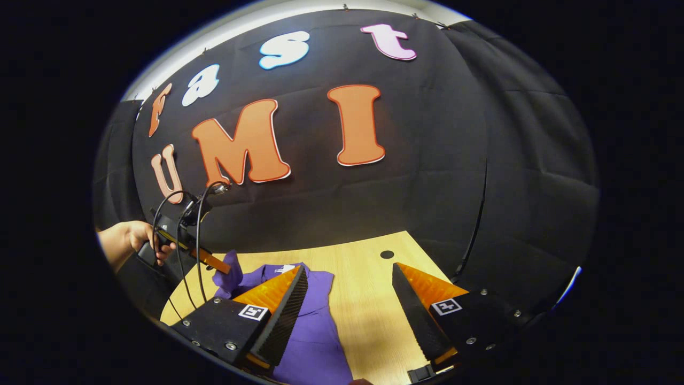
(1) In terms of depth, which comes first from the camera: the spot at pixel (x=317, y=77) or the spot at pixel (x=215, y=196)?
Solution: the spot at pixel (x=317, y=77)
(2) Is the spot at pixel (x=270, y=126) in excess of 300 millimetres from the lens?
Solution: yes
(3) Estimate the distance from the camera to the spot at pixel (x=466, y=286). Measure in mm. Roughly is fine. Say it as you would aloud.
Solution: seven hundred fifty-four millimetres
